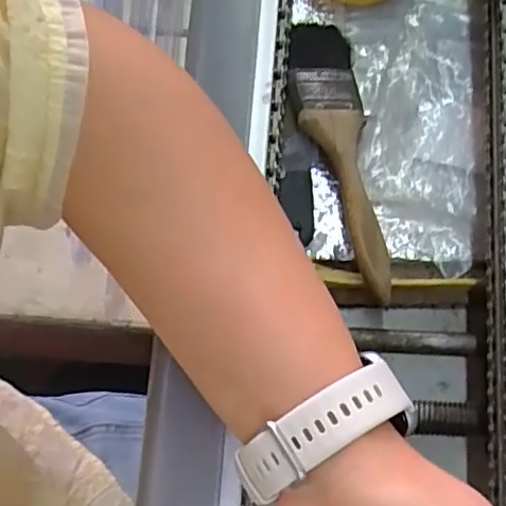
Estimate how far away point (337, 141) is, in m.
0.400
